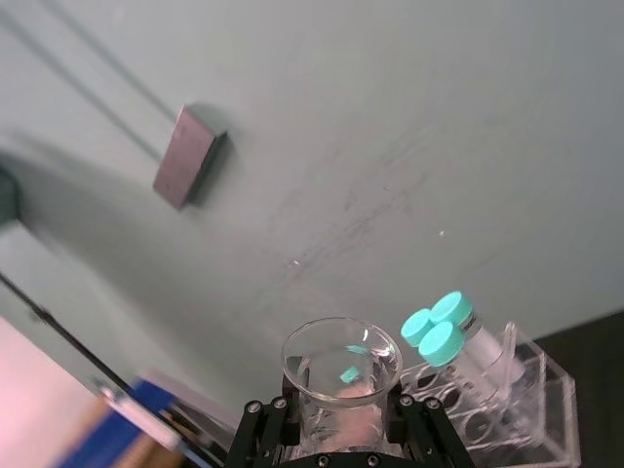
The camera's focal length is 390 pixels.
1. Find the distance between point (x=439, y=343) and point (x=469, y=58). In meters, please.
My estimate is 0.434 m.
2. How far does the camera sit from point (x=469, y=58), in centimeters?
Roughly 53.3 cm.
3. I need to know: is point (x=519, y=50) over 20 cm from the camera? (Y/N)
Y.
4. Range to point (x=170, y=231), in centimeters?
The camera is 105.3 cm from point (x=170, y=231).
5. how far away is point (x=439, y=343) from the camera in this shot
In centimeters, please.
The depth is 27.8 cm.
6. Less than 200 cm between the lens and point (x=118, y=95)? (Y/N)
Y.
